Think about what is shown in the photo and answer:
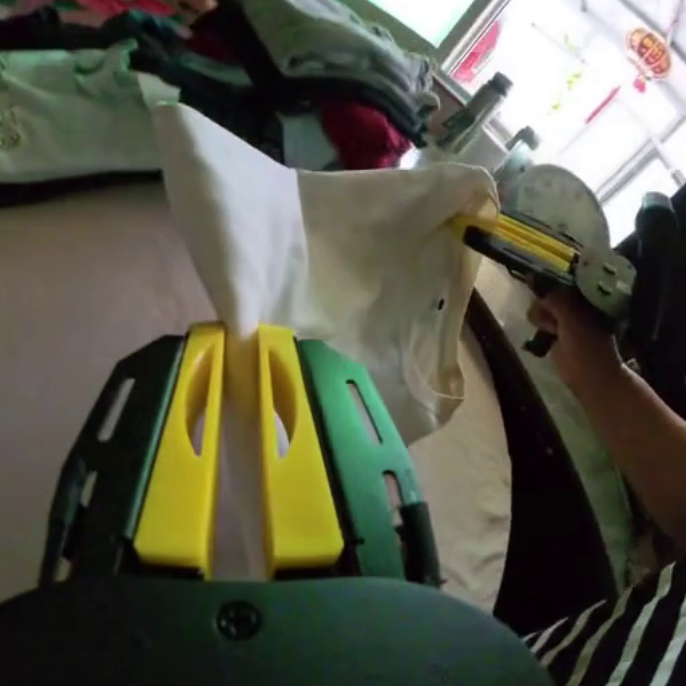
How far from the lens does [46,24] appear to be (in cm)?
33.7

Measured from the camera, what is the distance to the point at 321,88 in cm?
24.8

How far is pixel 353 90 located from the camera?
9.88 inches

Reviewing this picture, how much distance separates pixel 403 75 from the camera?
26.0 cm
